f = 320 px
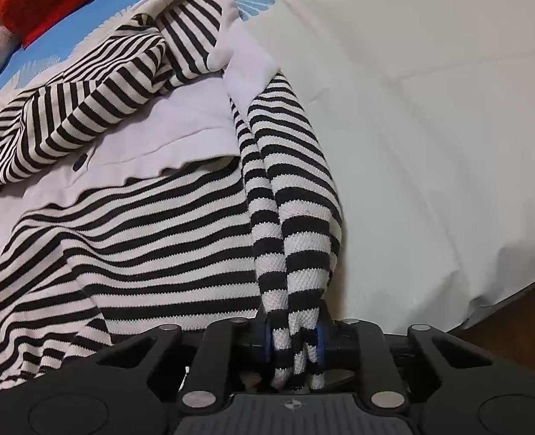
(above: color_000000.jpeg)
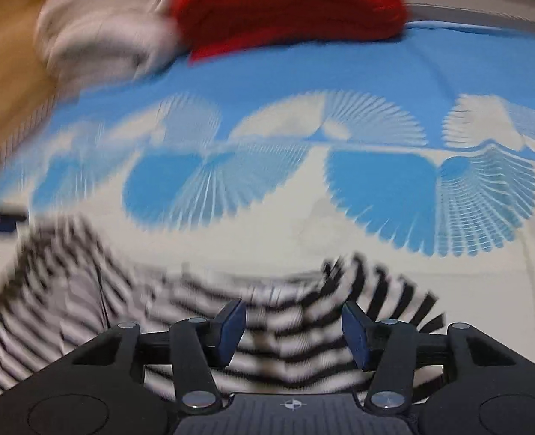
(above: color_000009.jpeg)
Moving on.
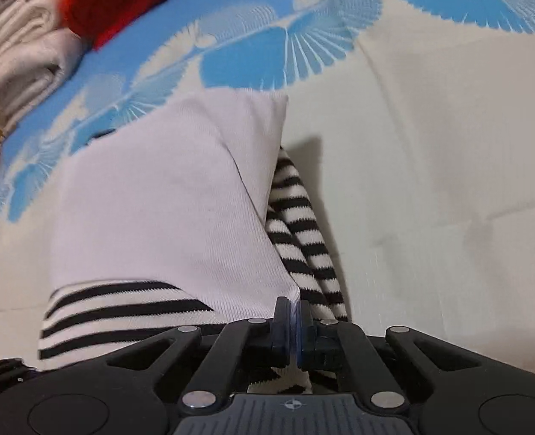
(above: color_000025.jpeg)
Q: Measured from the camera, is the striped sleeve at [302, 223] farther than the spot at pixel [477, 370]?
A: yes
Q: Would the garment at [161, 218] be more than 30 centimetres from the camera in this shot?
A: no
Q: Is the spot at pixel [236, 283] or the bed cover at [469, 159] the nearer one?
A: Between the spot at pixel [236, 283] and the bed cover at [469, 159], the one closer to the camera is the spot at pixel [236, 283].
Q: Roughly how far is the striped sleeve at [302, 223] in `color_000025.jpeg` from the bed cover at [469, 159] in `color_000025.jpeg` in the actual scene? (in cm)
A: The distance from the striped sleeve at [302, 223] in `color_000025.jpeg` to the bed cover at [469, 159] in `color_000025.jpeg` is 13.6 centimetres.
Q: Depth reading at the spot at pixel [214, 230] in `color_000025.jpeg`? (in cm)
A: From where the picture was taken, the spot at pixel [214, 230] in `color_000025.jpeg` is about 15.8 centimetres away.
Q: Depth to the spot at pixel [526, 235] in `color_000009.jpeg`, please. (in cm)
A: The scene depth at the spot at pixel [526, 235] in `color_000009.jpeg` is 23.2 centimetres.
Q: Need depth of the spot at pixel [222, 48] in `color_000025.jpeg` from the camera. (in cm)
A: The depth of the spot at pixel [222, 48] in `color_000025.jpeg` is 41.5 centimetres.
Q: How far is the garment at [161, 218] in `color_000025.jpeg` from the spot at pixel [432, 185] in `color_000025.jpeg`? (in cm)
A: Between the garment at [161, 218] in `color_000025.jpeg` and the spot at pixel [432, 185] in `color_000025.jpeg`, the distance is 17.6 centimetres.
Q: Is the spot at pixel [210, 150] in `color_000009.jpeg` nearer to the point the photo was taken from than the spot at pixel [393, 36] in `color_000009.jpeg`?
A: yes
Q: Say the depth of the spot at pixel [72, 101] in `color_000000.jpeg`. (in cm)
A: The spot at pixel [72, 101] in `color_000000.jpeg` is at a depth of 27.2 centimetres.
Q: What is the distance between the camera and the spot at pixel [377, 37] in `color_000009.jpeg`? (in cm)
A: Along the camera's viewing axis, the spot at pixel [377, 37] in `color_000009.jpeg` is 64.6 centimetres out.
